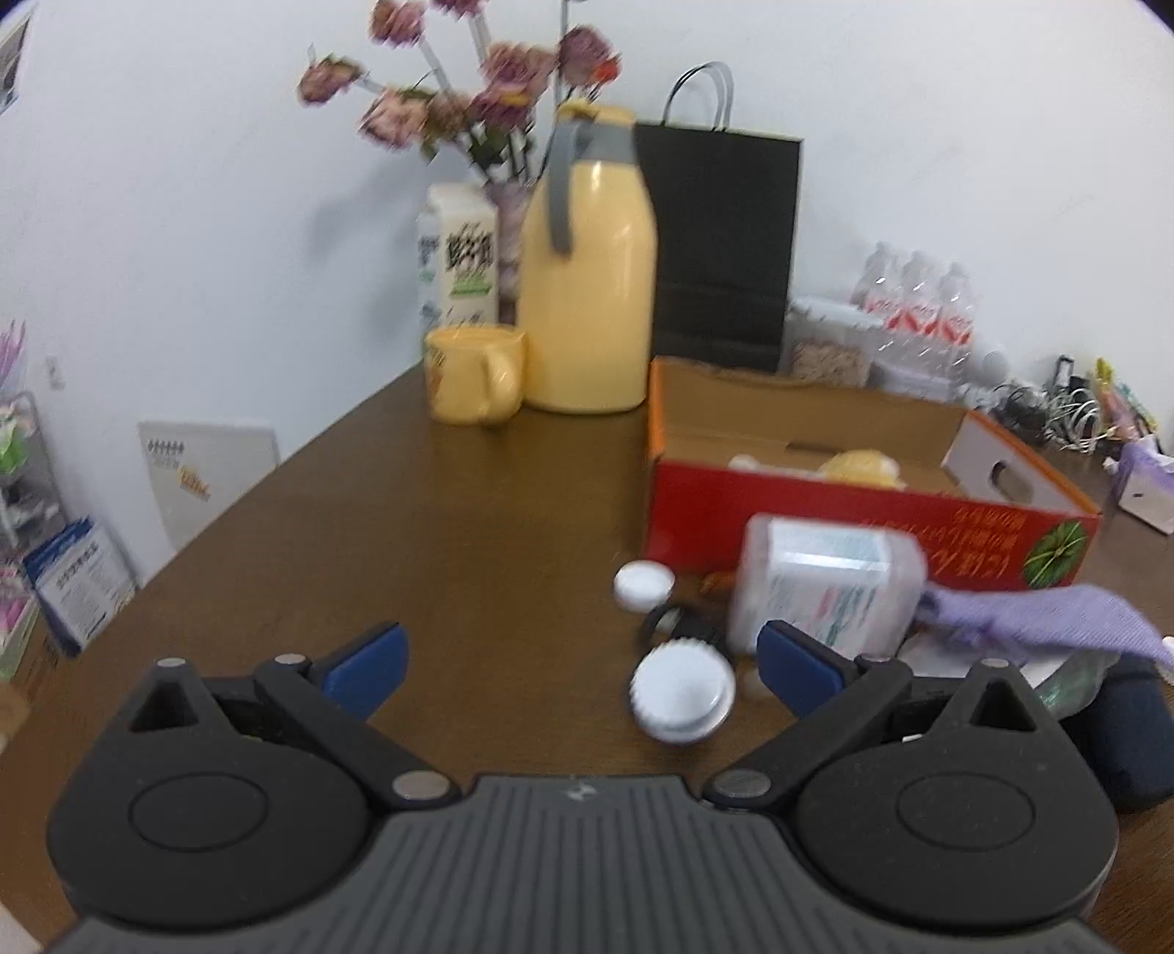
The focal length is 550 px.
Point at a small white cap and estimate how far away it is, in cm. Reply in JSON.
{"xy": [644, 585], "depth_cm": 28.6}
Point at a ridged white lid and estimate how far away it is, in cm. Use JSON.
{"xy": [683, 698], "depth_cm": 20.1}
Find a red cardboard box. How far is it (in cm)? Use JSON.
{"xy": [844, 500], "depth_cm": 27.1}
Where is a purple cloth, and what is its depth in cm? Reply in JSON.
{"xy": [1043, 624], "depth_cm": 15.8}
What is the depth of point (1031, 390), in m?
0.642
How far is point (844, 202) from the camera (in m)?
0.637
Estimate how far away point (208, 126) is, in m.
0.644
